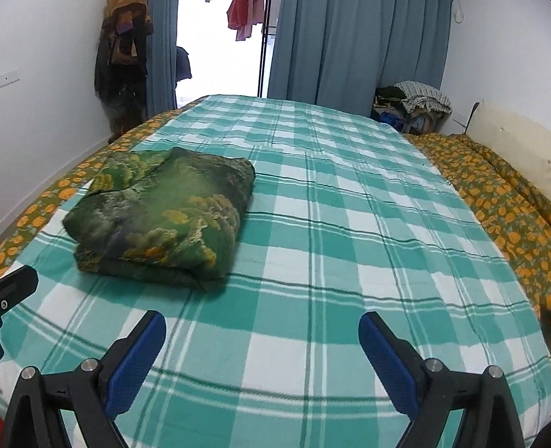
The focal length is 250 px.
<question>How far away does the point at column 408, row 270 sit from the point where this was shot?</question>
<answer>about 17.8 inches</answer>
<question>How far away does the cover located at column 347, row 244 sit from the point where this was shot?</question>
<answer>about 19.4 inches</answer>
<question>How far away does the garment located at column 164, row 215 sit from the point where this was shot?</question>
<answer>about 12.9 inches</answer>
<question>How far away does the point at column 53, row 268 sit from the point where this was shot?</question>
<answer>about 12.5 inches</answer>
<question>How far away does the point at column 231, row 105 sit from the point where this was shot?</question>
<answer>about 51.5 inches</answer>
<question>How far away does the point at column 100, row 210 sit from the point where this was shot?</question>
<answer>about 11.6 inches</answer>
